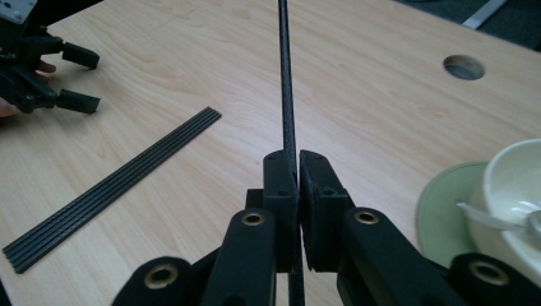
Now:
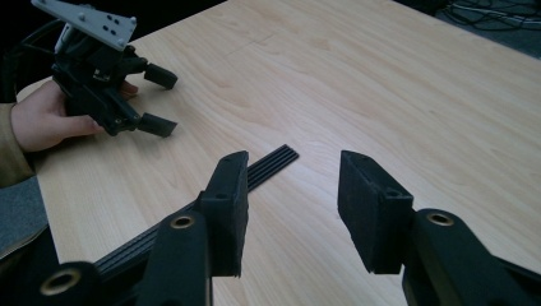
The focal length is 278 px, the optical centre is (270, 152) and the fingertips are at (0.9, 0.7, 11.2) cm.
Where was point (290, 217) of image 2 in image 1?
[213, 168]
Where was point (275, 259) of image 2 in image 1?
[200, 205]
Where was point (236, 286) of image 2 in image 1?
[164, 231]
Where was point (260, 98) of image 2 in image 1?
[185, 69]
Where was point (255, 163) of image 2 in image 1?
[180, 126]
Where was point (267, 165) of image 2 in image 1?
[191, 126]
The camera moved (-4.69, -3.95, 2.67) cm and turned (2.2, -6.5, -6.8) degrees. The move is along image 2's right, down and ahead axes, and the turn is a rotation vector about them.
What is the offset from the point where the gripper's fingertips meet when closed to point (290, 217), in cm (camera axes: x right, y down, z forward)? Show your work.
Match in image 1: (213, 168)
Lens distortion: small
Without the rotation = (213, 168) rotated by (-2.2, 6.5, 6.8) degrees = (243, 173)
Shift in x = 243 − 290 = -47 px
Pixels from centre = 243 − 270 = -27 px
Depth = (focal length × move right − pixels from centre × move ahead) ÷ shift = (278 × (-4.69) − (-27) × 2.67) ÷ (-47) = (-1303.82 − (-72.09)) ÷ (-47) = -1231.73 ÷ (-47) = 26.2 cm
Right of the camera = (x − centre x) × depth ÷ focal length = (290 − 270) × 26.2 ÷ 278 = 1.9 cm
Down from the camera = (y − centre y) × depth ÷ focal length = (217 − 152) × 26.2 ÷ 278 = 6.1 cm
From the fingertips = (right, down, depth) − fingertips = (1.9, 6.1, 26.2) − (0.9, 0.7, 11.2) = (1.0, 5.4, 15.0) cm
Between the fingers? no
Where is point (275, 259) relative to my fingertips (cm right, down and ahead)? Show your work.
Match in image 1: (200, 205)
Lens distortion: small
Without the rotation = (200, 205) rotated by (-2.2, 6.5, 6.8) degrees = (226, 208)
Shift in y = 208 − 259 = -51 px
Pixels from centre = 208 − 152 = 56 px
Depth = (focal length × move down − pixels from centre × move ahead) ÷ shift = (278 × (-3.95) − 56 × 2.67) ÷ (-51) = (-1098.1 − 149.52) ÷ (-51) = -1247.62 ÷ (-51) = 24.5 cm
Right of the camera = (x − centre x) × depth ÷ focal length = (275 − 270) × 24.5 ÷ 278 = 0.4 cm
Down from the camera = (y − centre y) × depth ÷ focal length = (259 − 152) × 24.5 ÷ 278 = 9.4 cm
From the fingertips = (right, down, depth) − fingertips = (0.4, 9.4, 24.5) − (0.9, 0.7, 11.2) = (-0.5, 8.7, 13.3) cm
Between the fingers? no
